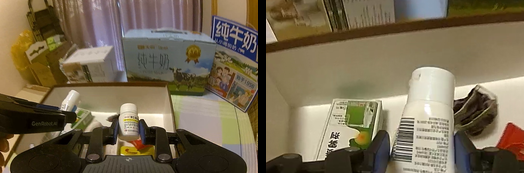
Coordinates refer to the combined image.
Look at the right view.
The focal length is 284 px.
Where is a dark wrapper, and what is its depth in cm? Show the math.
Location: (476, 109)
Edge pixels: (462, 98), (487, 127)
Apparent span = √((487 − 462)² + (127 − 98)²) = 38 px
Physical span ≈ 4.0 cm
Distance = focal length × physical span ÷ apparent span = 284 × 4.0 ÷ 38 = 29.9 cm
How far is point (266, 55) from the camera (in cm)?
25.0
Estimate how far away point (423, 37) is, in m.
0.273
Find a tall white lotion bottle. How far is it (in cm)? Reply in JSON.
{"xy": [426, 127], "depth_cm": 14.4}
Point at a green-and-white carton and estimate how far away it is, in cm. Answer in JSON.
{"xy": [348, 127], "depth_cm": 27.6}
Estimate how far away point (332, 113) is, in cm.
28.9
